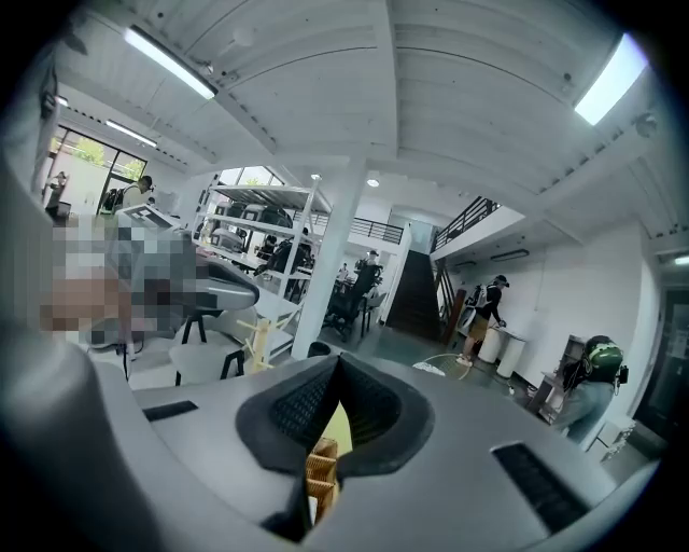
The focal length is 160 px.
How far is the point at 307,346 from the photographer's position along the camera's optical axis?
72.57 inches

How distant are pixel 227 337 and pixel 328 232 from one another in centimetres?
178.6

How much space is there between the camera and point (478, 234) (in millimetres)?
2810

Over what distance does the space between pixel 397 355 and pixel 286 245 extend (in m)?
2.06

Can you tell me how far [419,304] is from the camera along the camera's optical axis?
4.10 metres

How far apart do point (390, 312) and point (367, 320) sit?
951mm

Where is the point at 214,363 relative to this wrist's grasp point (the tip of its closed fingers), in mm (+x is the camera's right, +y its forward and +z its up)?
(-813, 688, -535)

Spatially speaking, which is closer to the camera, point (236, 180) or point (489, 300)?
point (489, 300)

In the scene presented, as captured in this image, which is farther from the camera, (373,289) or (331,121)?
(373,289)

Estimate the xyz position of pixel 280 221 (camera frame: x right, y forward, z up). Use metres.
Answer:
(-0.704, 1.717, 0.567)

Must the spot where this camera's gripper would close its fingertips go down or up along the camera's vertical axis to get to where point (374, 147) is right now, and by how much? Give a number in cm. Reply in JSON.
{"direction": "up", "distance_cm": 166.0}

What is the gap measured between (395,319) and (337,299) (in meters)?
2.08

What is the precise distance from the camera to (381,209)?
22.388 ft

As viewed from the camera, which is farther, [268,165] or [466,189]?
[268,165]

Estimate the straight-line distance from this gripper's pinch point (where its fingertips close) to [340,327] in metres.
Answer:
2.42

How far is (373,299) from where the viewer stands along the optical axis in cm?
252.9

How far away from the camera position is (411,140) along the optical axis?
1.51 meters

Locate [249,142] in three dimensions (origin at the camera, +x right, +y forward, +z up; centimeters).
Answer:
(-157.3, 206.9, 216.5)

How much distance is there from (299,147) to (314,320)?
252.4cm

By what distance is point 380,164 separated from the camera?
1.83 metres

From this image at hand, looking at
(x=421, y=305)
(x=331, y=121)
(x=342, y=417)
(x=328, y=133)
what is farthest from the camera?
(x=421, y=305)

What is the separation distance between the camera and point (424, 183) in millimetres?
5953

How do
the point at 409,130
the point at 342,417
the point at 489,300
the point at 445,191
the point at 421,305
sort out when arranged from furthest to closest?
the point at 445,191
the point at 421,305
the point at 489,300
the point at 409,130
the point at 342,417

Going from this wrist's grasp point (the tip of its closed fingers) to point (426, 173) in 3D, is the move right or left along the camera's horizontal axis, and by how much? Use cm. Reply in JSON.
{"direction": "right", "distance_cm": 103.0}

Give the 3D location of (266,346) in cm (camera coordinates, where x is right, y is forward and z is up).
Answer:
(-78.6, 149.3, -76.7)

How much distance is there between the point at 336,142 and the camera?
6.318ft

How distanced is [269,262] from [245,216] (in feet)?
2.97
